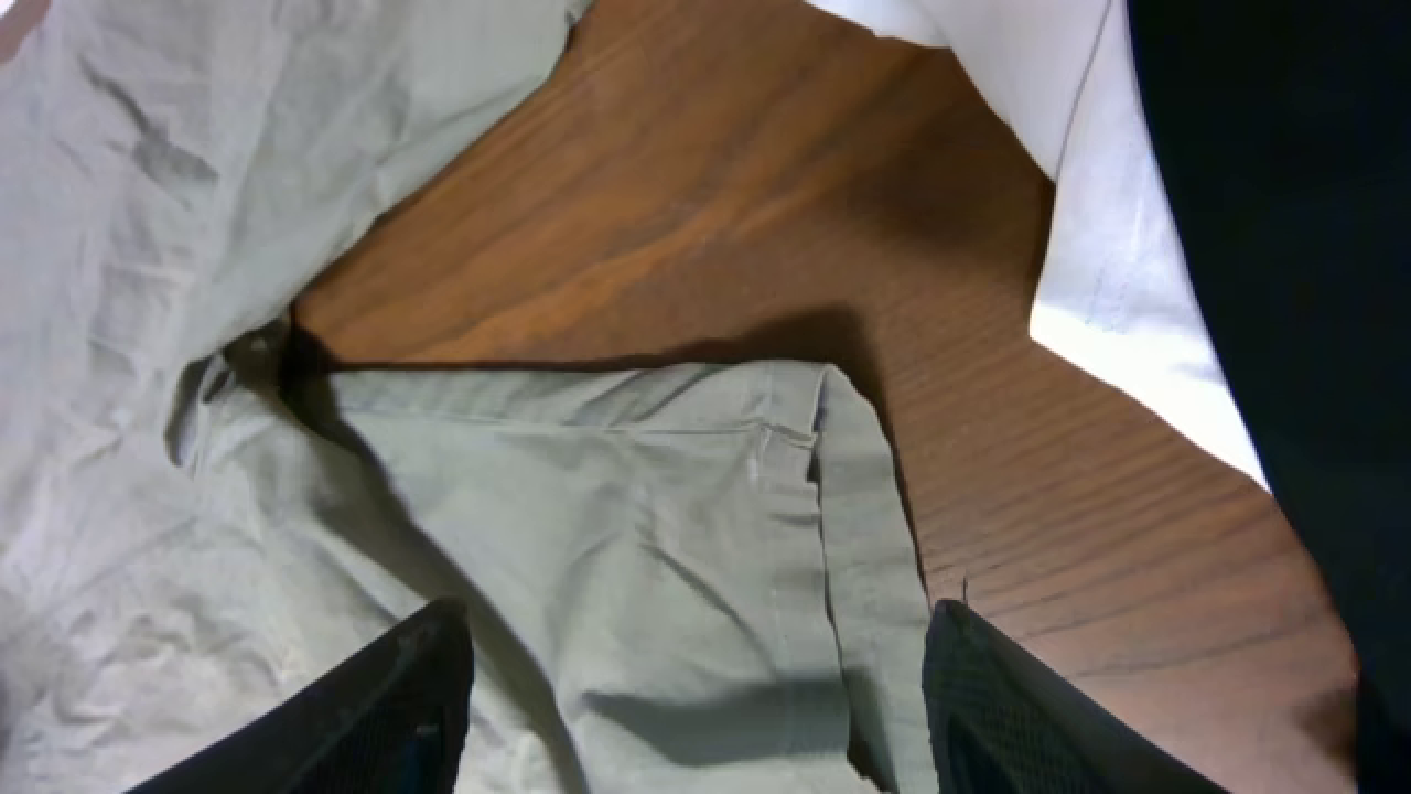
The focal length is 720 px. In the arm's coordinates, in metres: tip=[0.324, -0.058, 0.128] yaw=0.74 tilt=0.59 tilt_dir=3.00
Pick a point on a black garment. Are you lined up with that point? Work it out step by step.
Black garment: pixel (1271, 76)
Where the gripper would land: (874, 515)
Offset right in the picture ≈ 0.089 m
Offset up in the picture ≈ 0.105 m
Picture right, in the arm's axes = (cos(yaw), sin(yaw)) = (cos(0.74), sin(0.74)) = (0.738, 0.674)
Picture up, in the arm's axes = (-sin(yaw), cos(yaw)) = (-0.674, 0.738)
Move = offset right × picture right + offset up × picture up = 0.089 × (0.738, 0.674) + 0.105 × (-0.674, 0.738) = (-0.005, 0.137) m
New position = tip + move = (0.324, -0.058) + (-0.005, 0.137) = (0.319, 0.079) m
Distance to move = √((-0.005)² + 0.137²) = 0.137 m
Lined up (within 0.02 m)? 0.137 ≥ 0.02, so no
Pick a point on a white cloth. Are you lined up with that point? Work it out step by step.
White cloth: pixel (1041, 47)
Where the gripper would land: (874, 515)
Offset right in the picture ≈ 0.046 m
Offset up in the picture ≈ 0.127 m
Picture right, in the arm's axes = (cos(yaw), sin(yaw)) = (cos(0.74), sin(0.74)) = (0.738, 0.674)
Picture up, in the arm's axes = (-sin(yaw), cos(yaw)) = (-0.674, 0.738)
Move = offset right × picture right + offset up × picture up = 0.046 × (0.738, 0.674) + 0.127 × (-0.674, 0.738) = (-0.052, 0.125) m
New position = tip + move = (0.324, -0.058) + (-0.052, 0.125) = (0.272, 0.067) m
Distance to move = √((-0.052)² + 0.125²) = 0.135 m
Lined up (within 0.02 m)? 0.135 ≥ 0.02, so no
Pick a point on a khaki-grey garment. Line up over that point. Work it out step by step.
Khaki-grey garment: pixel (653, 519)
Where the gripper would land: (874, 515)
Offset right in the picture ≈ -0.078 m
Offset up in the picture ≈ -0.006 m
Picture right, in the arm's axes = (cos(yaw), sin(yaw)) = (cos(0.74), sin(0.74)) = (0.738, 0.674)
Picture up, in the arm's axes = (-sin(yaw), cos(yaw)) = (-0.674, 0.738)
Move = offset right × picture right + offset up × picture up = -0.078 × (0.738, 0.674) + (-0.006) × (-0.674, 0.738) = (-0.054, -0.057) m
New position = tip + move = (0.324, -0.058) + (-0.054, -0.057) = (0.270, -0.115) m
Distance to move = √((-0.054)² + (-0.057)²) = 0.079 m
Already lined up (within 0.02 m)? 0.079 ≥ 0.02, so no
